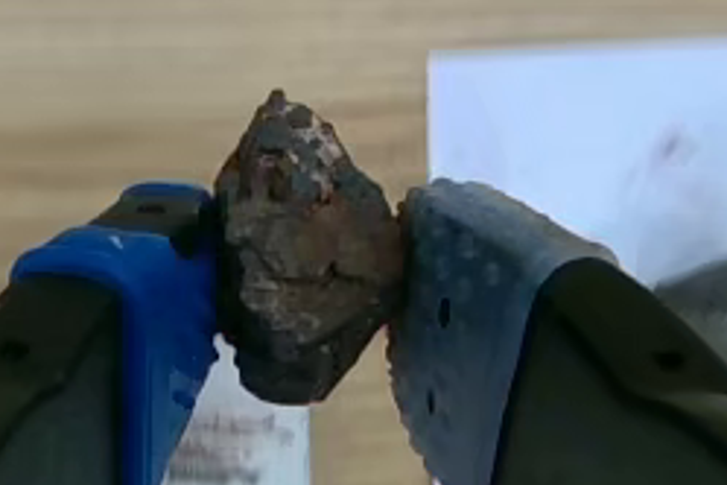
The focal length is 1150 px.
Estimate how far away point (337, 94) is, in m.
0.181
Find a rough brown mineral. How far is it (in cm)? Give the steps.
Pixel: (313, 249)
Edge pixels: (308, 108), (315, 400)
Size in the image = √((315 − 308)² + (400 − 108)²) = 292 px
Physical size ≈ 3.7 cm
Depth = focal length × physical size / size in the image = 1150 × 3.7 / 292 = 14.6 cm
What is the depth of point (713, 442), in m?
0.091
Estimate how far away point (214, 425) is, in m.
0.174
